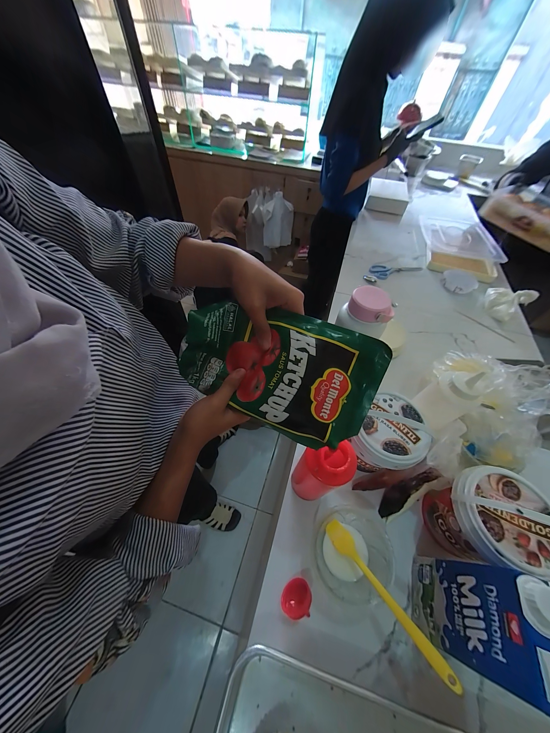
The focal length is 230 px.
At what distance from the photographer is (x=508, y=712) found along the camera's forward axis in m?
0.293

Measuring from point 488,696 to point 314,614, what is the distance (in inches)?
9.18

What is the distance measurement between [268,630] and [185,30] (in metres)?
2.316

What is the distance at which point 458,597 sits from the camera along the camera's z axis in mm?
280

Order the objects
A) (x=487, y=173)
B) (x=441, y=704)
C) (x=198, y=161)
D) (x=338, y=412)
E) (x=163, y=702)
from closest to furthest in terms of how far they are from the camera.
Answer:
(x=338, y=412), (x=441, y=704), (x=163, y=702), (x=487, y=173), (x=198, y=161)

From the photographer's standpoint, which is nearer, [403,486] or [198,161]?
[403,486]

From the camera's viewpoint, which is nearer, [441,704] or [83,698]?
[441,704]

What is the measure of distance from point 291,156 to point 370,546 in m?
1.986

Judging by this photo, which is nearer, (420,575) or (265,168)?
(420,575)

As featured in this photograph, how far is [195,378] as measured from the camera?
295mm

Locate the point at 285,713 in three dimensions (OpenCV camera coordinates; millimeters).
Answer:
(13, 432, 286)

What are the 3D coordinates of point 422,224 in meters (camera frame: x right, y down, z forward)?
(0.633, -0.604, 1.002)

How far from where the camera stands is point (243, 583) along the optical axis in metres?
0.948

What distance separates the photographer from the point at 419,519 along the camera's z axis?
16.17 inches

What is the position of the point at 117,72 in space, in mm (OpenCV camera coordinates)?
(-974, -1811, 1448)

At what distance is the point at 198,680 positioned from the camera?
80.0cm

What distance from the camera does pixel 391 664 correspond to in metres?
0.315

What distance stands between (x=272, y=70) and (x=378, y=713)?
2.219m

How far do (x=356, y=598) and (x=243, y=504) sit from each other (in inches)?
34.68

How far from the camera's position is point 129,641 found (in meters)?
0.250

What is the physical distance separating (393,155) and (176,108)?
1.489 m

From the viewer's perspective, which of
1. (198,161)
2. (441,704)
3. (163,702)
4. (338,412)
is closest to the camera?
(338,412)

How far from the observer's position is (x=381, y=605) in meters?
0.340
